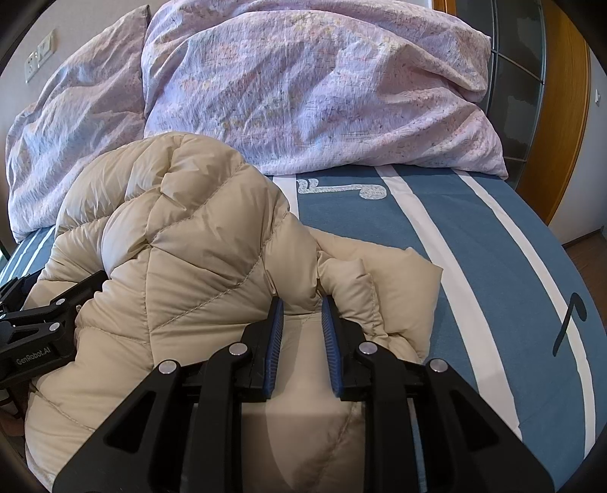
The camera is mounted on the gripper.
(1) Can you tell how far the bed near (x=341, y=215) is from the camera?
[A] 8.5 inches [B] 4.2 inches
Solution: [A] 8.5 inches
(2) Can you tell how far the point at (x=293, y=168) is from the camera?
[A] 10.6 inches [B] 23.1 inches
Solution: [A] 10.6 inches
(3) Can you tell how far the jacket near (x=204, y=243) is from the camera?
[A] 16.6 inches [B] 8.0 inches [C] 34.7 inches [D] 3.8 inches
Solution: [D] 3.8 inches
